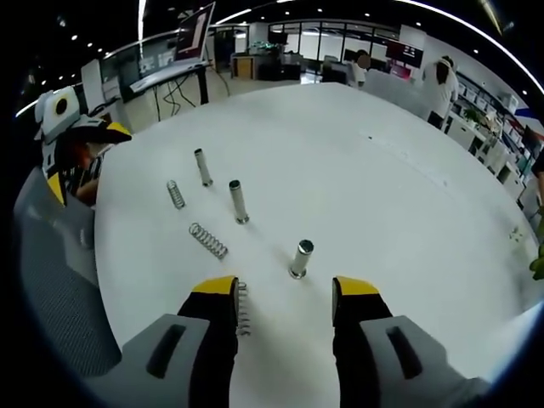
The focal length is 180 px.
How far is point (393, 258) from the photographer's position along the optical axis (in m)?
0.174

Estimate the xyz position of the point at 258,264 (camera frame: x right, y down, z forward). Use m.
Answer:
(-0.020, 0.065, 0.173)

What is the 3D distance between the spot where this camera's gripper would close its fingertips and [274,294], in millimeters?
39

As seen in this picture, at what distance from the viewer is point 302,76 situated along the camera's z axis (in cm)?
400.5

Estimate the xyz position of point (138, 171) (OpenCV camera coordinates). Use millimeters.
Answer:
(-278, -58, 275)

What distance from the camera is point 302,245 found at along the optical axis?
130 millimetres

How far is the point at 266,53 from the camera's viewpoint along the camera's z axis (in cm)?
360.0

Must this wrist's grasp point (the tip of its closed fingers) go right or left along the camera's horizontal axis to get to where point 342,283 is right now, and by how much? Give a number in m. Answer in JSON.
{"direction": "right", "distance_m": 0.033}

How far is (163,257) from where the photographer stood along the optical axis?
6.64 inches

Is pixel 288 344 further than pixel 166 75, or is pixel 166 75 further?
pixel 166 75

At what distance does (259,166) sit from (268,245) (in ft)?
0.457

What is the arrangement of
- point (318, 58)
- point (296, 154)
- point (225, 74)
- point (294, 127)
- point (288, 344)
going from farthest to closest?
point (225, 74)
point (318, 58)
point (294, 127)
point (296, 154)
point (288, 344)

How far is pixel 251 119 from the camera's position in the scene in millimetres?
412

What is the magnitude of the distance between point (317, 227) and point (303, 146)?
0.180 m

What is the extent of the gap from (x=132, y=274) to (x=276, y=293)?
172 mm

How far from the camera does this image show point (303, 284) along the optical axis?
0.160 metres

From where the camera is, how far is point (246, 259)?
0.177 metres

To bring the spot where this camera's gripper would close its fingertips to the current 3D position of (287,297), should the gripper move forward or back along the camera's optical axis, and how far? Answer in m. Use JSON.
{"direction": "forward", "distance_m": 0.025}

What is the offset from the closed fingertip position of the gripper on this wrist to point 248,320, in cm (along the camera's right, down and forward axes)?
(-3.1, 4.6, 0.8)

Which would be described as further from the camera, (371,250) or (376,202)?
(376,202)

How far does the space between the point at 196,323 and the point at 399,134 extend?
59.4 cm

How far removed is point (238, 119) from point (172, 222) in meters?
0.318

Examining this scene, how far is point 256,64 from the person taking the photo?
12.333 feet

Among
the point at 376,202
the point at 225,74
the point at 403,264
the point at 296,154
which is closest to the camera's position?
the point at 403,264

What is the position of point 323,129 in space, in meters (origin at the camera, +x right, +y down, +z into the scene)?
(0.103, -0.165, 0.387)

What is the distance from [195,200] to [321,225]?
16.9cm

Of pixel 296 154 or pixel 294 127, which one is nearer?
pixel 296 154
